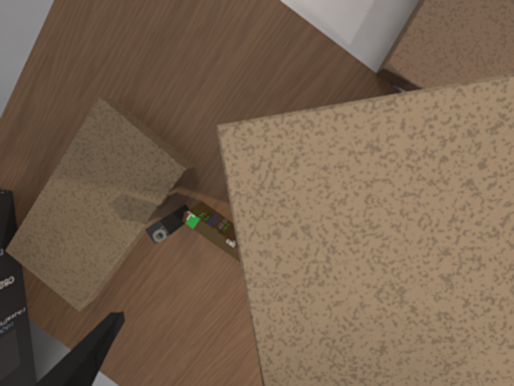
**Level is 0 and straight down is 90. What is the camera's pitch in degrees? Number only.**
76

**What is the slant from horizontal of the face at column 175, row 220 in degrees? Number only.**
90

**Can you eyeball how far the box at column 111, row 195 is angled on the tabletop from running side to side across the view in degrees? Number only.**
51

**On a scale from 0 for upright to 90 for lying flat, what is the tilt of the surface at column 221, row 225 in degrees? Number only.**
0

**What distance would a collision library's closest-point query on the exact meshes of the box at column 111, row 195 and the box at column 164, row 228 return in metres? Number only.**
0.009

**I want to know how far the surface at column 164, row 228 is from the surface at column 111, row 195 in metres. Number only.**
0.070

